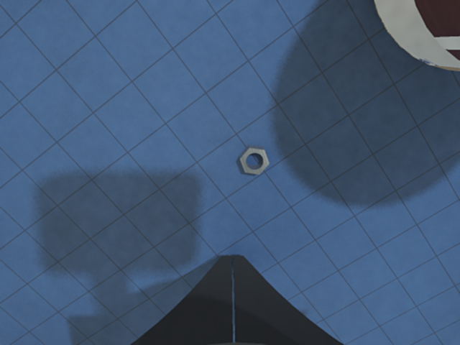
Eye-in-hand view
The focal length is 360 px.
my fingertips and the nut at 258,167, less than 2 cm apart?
no

